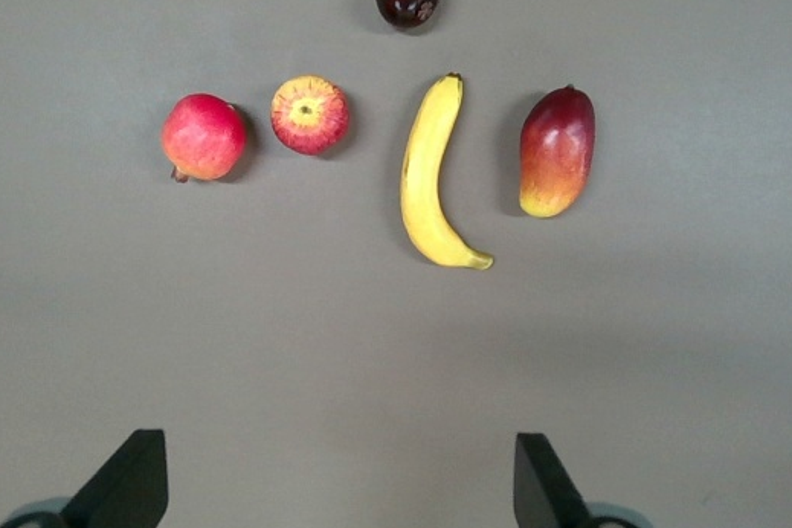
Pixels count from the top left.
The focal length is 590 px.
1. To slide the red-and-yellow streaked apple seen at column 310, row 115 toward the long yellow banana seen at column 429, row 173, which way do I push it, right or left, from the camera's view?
Right.
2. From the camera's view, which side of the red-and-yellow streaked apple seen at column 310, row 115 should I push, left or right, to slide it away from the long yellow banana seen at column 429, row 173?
Right.
